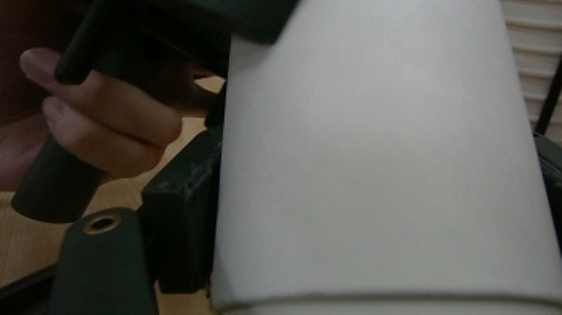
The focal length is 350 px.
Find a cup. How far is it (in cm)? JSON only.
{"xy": [381, 132], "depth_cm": 5.6}
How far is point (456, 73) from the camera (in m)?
0.062
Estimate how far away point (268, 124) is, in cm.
6.3
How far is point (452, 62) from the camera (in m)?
0.063
